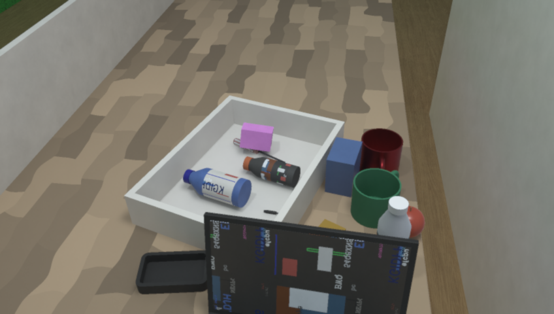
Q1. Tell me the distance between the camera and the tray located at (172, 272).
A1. 83.0 cm

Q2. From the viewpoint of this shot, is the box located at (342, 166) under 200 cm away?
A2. yep

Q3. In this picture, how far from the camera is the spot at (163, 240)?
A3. 89.4 cm

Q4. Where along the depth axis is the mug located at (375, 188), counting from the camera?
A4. 95.7 cm

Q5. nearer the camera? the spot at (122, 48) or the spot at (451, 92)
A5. the spot at (122, 48)

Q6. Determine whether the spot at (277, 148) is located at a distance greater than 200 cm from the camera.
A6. nope

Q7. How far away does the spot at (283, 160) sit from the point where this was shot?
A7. 107.3 cm

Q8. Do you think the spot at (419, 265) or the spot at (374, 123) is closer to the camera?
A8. the spot at (419, 265)

